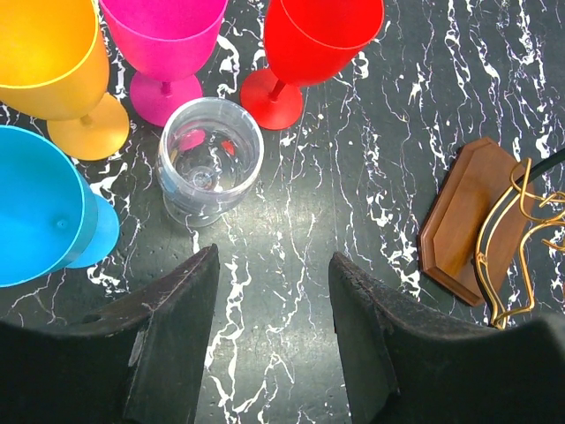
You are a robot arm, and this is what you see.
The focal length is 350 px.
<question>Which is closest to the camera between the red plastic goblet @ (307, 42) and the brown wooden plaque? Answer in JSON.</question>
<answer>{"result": "red plastic goblet"}</answer>
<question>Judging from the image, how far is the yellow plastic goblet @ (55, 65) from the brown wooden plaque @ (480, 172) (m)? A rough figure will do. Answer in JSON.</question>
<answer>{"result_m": 0.49}</answer>
